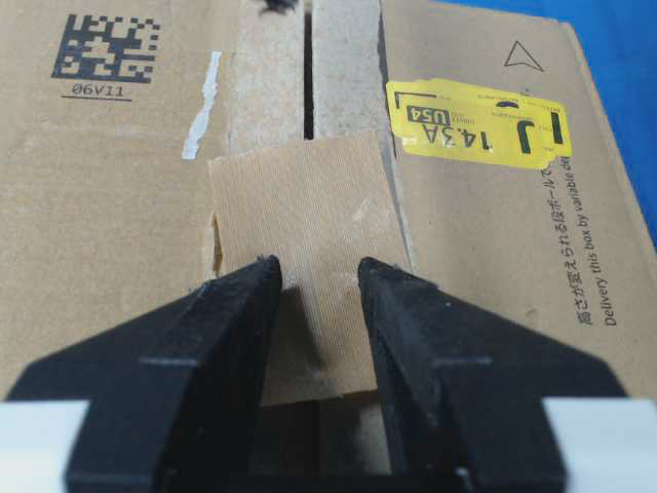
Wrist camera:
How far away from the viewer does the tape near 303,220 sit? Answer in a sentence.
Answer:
Its depth is about 7 inches.
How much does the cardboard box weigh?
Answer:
Can't tell from the photo.
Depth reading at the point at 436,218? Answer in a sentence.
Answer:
It's roughly 7 inches from the lens.
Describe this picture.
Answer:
Two black gripper fingers are positioned over a tan, finely ridged square lying across the middle of a cardboard box that has printed text and a yellow label on it.
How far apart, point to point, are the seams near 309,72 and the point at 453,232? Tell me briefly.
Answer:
Around 3 inches, point to point.
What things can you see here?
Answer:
A cardboard box with printed markings, a yellow label, a tan square patch, black gripper fingers and something blue behind the box.
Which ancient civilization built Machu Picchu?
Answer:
The Inca built Machu Picchu in the 15th century.
